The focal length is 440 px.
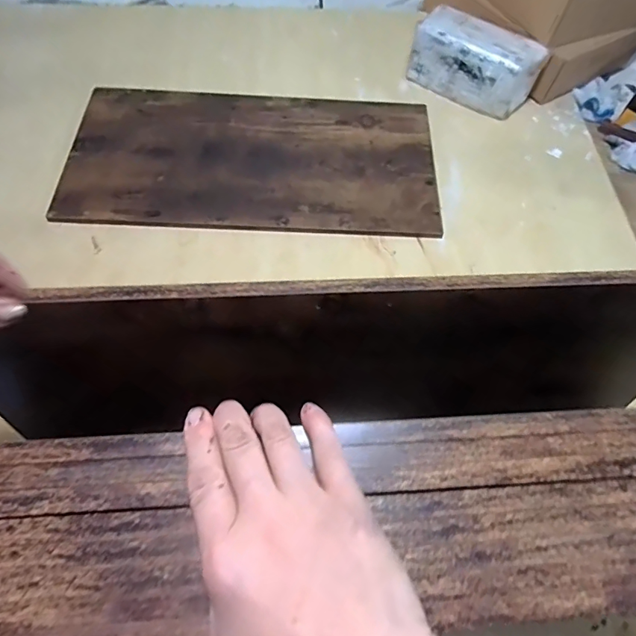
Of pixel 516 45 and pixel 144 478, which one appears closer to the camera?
pixel 144 478

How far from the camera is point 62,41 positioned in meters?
0.841

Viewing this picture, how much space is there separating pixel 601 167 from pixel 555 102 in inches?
6.84

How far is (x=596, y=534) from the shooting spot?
22.6 cm

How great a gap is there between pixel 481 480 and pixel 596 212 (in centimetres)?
68.4

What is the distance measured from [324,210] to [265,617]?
582 mm

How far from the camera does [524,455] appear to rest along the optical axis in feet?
0.801

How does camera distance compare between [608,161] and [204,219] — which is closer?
[204,219]

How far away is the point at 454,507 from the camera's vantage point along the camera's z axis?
0.755 feet

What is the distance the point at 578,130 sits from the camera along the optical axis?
2.602 feet

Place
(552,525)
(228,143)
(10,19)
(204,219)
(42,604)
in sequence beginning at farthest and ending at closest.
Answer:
(10,19), (228,143), (204,219), (552,525), (42,604)

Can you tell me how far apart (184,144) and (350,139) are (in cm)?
28.3

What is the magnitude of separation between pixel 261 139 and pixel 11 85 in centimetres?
47.4

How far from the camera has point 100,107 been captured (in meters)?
0.771

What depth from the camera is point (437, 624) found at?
20.7cm

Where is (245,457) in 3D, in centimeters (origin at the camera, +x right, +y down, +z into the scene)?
(-3.5, 6.8, 21.4)

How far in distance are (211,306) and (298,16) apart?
0.817 meters

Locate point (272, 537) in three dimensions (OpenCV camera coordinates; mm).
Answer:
(-19, 95, 189)

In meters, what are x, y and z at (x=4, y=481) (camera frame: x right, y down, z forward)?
(-0.163, 0.085, 0.229)

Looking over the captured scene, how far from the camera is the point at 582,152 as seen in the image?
0.771 m

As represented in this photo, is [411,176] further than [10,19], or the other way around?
[10,19]

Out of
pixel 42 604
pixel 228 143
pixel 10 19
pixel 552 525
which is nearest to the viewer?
pixel 42 604

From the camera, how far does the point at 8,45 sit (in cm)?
85.1
